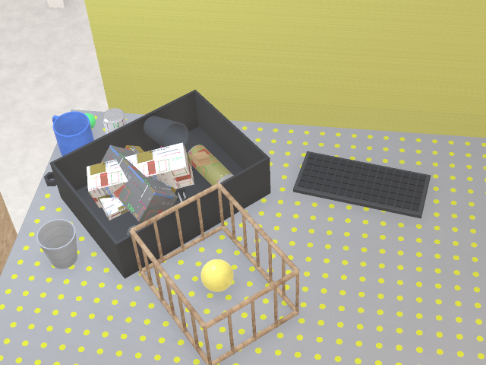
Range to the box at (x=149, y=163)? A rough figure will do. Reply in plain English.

It's roughly 6 feet from the lens.

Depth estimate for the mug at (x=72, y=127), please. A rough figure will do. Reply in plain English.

About 7 feet.

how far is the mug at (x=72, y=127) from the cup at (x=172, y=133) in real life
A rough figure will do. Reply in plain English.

They're about 1 foot apart.

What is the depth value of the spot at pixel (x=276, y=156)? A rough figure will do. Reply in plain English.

Depth: 6 feet.

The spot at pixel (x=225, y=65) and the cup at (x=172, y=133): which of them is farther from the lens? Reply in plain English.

It's the spot at pixel (x=225, y=65).

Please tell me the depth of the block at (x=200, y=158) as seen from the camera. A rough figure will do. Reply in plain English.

It's 6 feet away.

